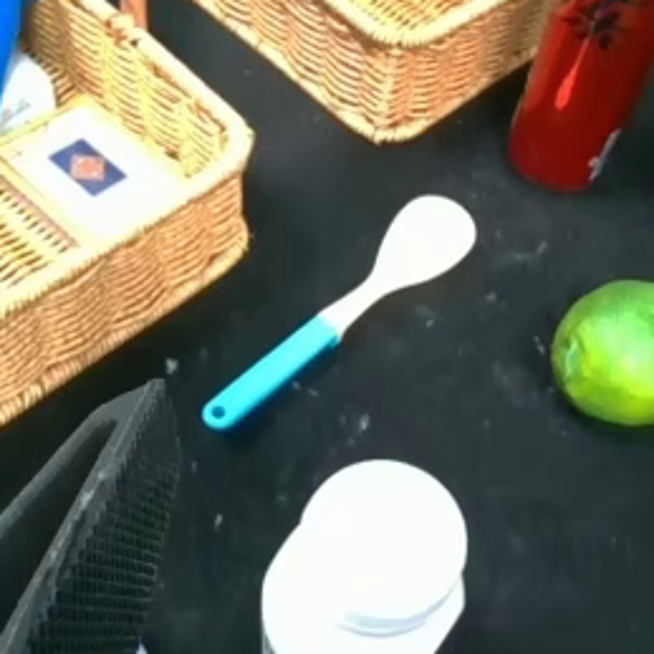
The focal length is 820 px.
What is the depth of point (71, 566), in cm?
8.4
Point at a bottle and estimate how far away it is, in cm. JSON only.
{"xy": [359, 599], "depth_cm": 18.9}
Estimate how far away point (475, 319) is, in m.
0.412
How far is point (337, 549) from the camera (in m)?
0.190
